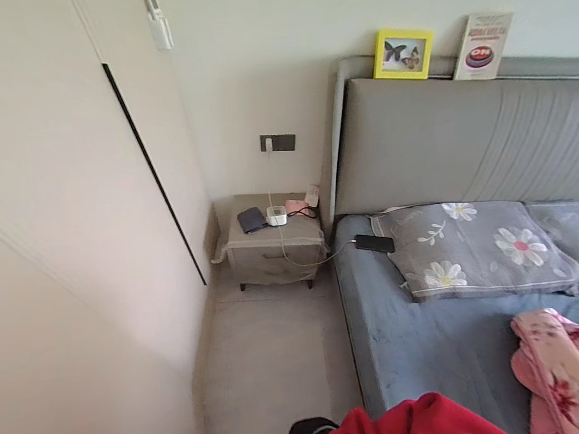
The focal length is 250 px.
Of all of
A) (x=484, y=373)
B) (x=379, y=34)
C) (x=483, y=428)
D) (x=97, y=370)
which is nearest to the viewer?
(x=483, y=428)

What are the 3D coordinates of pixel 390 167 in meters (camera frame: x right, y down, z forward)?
(0.512, -0.251, 1.259)

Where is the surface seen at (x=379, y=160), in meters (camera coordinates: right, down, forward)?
(0.458, -0.287, 1.273)

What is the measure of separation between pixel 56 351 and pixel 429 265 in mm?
1071

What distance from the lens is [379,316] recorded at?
0.88 m

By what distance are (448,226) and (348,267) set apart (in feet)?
1.47

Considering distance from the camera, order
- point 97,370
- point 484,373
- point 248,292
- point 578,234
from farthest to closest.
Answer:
point 248,292, point 578,234, point 484,373, point 97,370

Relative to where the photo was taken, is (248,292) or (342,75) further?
(248,292)

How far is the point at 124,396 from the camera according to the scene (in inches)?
21.96

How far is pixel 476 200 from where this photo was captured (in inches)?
42.53

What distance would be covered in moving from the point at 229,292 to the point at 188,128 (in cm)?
90.2

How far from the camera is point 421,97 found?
3.384 feet

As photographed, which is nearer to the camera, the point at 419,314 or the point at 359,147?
the point at 419,314

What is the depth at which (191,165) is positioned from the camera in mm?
1078

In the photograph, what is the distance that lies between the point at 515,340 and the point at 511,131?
0.75 metres

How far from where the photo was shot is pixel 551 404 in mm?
647

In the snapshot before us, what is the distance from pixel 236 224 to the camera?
122.7 cm

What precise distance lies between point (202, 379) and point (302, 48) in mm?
1447

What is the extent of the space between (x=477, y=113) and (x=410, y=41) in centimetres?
36.9

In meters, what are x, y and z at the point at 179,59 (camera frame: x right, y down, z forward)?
(-0.409, -0.581, 0.917)

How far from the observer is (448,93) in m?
0.96

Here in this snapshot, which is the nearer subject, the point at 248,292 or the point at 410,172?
the point at 410,172

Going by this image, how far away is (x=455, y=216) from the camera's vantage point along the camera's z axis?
3.468 ft
